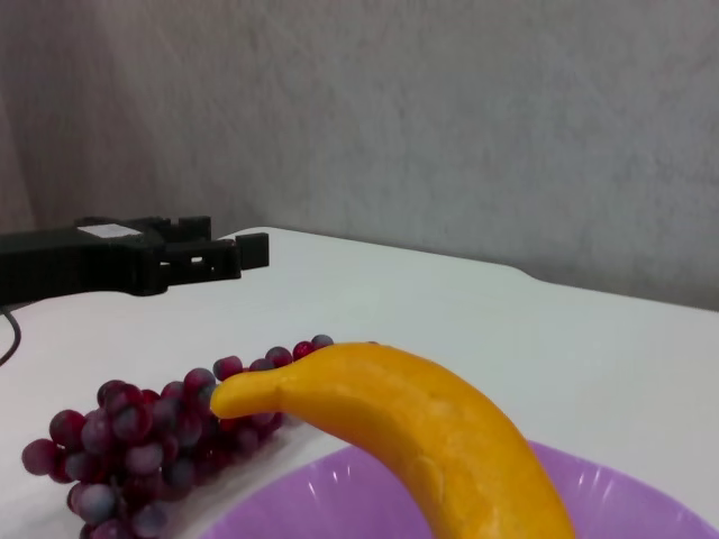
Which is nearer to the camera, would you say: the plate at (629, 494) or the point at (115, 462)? The plate at (629, 494).
